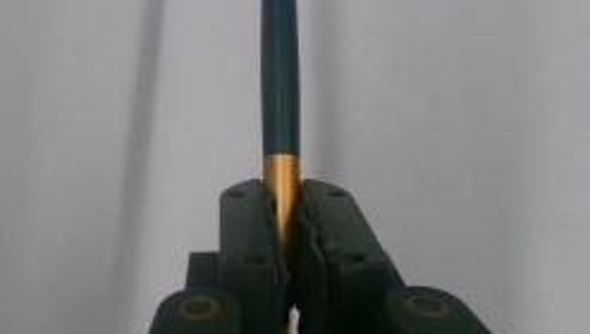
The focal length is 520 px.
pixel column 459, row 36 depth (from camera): 0.21 m
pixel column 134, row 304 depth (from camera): 0.18 m
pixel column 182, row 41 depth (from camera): 0.20 m
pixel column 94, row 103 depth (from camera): 0.19 m
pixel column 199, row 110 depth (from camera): 0.19 m
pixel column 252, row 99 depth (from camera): 0.20 m
